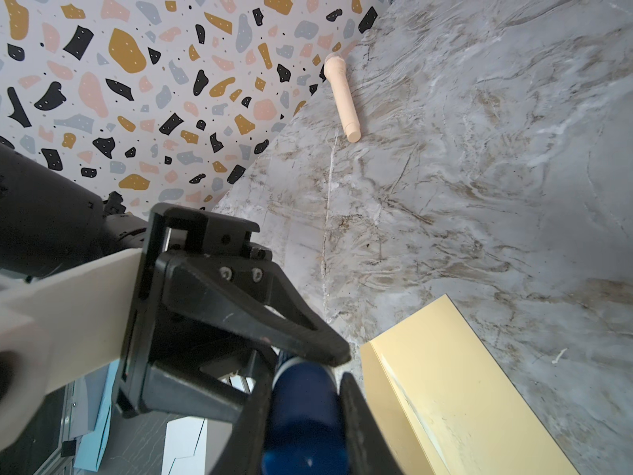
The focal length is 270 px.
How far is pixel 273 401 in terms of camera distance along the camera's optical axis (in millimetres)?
81

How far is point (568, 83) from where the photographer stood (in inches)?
13.95

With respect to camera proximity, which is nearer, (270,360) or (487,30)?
(270,360)

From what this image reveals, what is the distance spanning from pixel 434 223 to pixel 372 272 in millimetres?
105

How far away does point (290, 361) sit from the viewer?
0.10m

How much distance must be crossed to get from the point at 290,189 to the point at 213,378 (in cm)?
45.5

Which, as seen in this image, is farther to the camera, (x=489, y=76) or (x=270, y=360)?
(x=489, y=76)

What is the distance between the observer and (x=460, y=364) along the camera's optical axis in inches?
11.70

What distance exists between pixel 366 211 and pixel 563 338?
262 mm

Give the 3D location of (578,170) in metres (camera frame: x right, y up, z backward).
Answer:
(0.295, 0.072, -0.314)

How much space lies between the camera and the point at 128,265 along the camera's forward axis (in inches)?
4.99

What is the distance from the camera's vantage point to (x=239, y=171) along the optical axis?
732 millimetres

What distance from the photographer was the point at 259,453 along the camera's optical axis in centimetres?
6.4

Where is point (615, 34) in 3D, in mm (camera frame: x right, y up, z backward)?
(375, 239, -350)

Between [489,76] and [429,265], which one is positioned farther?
[489,76]

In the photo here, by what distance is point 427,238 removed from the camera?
0.37 meters

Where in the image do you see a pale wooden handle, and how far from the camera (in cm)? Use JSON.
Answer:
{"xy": [342, 101], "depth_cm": 52.7}

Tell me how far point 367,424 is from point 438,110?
476mm
